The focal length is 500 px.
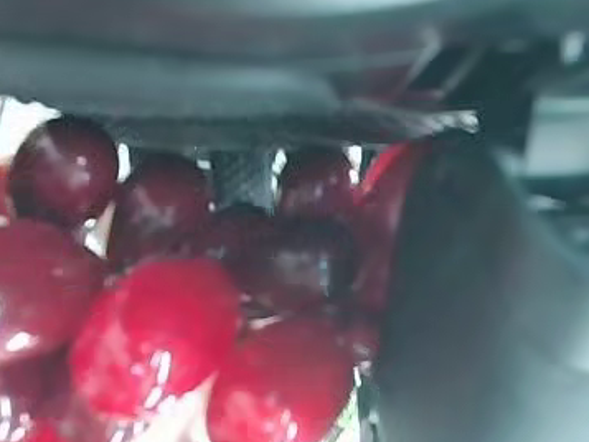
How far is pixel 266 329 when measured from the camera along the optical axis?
83 mm

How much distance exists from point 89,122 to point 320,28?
0.177ft

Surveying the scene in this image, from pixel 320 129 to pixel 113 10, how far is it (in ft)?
0.114

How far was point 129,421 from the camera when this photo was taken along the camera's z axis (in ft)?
0.246

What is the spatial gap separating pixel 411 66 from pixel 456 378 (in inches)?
1.51

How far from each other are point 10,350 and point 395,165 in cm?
6.8

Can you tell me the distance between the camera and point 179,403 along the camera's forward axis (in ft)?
0.255

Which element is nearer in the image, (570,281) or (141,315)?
(570,281)

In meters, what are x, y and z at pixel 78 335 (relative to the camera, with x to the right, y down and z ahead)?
(-0.034, 0.018, 0.076)

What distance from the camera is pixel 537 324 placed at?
0.177 ft

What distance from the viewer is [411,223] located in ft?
0.234

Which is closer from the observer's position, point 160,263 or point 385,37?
point 385,37

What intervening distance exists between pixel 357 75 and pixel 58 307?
55 mm

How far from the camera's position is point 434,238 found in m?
0.066

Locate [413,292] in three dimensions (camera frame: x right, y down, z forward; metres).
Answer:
(0.017, 0.010, 0.070)

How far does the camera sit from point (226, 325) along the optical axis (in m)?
0.080

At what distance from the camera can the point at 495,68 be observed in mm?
60

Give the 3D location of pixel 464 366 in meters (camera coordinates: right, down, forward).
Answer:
(0.022, 0.019, 0.062)

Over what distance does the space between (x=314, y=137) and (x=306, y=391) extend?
0.133ft

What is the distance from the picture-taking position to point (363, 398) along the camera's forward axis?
8.4cm
